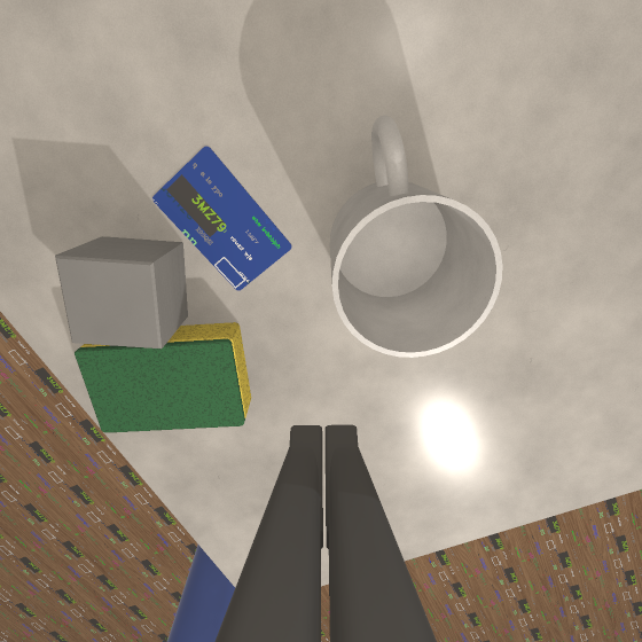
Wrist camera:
Query: How far in the gripper's pointing direction does the cube located at (124,291) lie beyond the fingertips?
Result: 120 mm
Query: Can you tell me the distance from the gripper's fingers to the mug located at (410,260)?
Result: 189 mm
Query: Estimate the camera's range to the sponge located at (170,381).
Result: 288 mm
Query: depth of the card located at (221,219)
Result: 277 mm
Query: Which side of the fingers is the card located at (221,219) on, and how far over?
Result: Left 69 mm
